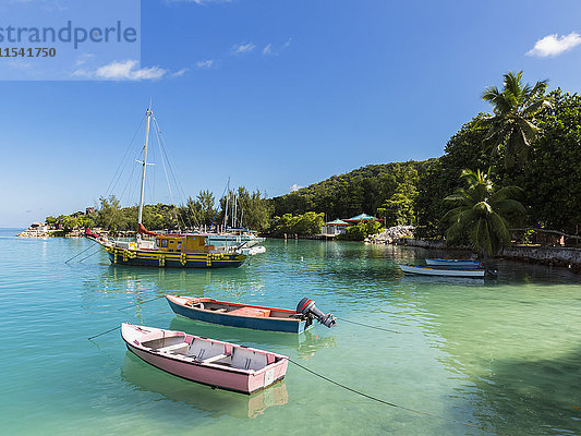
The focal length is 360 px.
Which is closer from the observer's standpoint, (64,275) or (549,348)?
(549,348)

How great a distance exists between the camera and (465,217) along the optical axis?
30.3 meters

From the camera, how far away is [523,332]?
1436 cm

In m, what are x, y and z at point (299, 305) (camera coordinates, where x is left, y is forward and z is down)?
(-0.36, 14.32, 3.53)

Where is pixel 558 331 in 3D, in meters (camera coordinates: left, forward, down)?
(-11.18, 14.47, 4.75)

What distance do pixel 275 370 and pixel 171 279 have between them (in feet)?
72.4

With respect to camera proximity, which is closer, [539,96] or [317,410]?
[317,410]

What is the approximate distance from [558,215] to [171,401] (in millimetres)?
33161

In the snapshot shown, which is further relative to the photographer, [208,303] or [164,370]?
[208,303]

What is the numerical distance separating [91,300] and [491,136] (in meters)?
34.8

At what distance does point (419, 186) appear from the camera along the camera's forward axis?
167ft

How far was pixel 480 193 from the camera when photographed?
30.6 meters

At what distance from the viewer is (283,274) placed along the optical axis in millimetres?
33509

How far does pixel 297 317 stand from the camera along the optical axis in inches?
551

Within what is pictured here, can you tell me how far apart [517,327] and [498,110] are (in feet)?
83.6

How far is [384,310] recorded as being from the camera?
61.1 feet

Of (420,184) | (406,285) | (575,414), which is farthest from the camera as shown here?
(420,184)

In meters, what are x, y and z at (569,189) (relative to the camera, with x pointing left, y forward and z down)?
(-21.61, 26.85, -2.22)

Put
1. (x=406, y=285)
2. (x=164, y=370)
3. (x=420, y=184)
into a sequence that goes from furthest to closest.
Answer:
(x=420, y=184), (x=406, y=285), (x=164, y=370)

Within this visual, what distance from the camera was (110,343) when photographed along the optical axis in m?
13.4

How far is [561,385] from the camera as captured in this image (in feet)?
31.2

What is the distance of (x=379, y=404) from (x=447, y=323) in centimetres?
885

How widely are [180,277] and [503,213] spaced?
94.1ft
